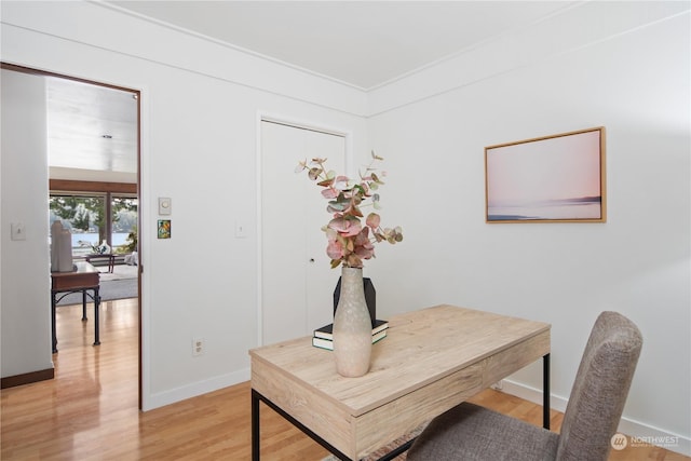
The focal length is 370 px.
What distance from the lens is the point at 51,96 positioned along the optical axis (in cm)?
360

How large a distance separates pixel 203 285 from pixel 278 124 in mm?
1435

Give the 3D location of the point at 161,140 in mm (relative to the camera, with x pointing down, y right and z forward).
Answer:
(-597, -1226, 2455)

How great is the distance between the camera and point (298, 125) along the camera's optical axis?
3.23 metres

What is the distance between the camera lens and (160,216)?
2.45 m

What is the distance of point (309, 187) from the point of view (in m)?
3.32

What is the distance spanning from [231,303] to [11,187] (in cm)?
189

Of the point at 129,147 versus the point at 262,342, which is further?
the point at 129,147

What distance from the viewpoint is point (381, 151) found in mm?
3564

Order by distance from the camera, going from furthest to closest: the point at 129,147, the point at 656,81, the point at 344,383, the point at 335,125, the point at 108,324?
the point at 129,147, the point at 108,324, the point at 335,125, the point at 656,81, the point at 344,383

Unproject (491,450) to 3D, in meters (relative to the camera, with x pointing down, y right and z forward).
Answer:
(0.70, 0.46, 1.17)

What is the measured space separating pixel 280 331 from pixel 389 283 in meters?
1.10

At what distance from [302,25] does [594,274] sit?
2439mm

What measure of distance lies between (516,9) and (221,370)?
3.16 meters

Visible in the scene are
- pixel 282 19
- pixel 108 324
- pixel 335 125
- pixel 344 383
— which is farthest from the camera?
pixel 108 324

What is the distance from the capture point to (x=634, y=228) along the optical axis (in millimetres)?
2059

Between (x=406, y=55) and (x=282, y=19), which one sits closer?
(x=282, y=19)

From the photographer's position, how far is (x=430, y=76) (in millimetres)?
3074

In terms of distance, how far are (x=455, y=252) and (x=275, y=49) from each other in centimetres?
210

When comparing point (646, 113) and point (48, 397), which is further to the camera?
point (48, 397)

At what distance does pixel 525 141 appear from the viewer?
250 cm

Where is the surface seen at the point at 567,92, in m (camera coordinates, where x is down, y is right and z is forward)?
(-0.87, 1.40, 2.32)

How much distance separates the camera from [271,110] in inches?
118
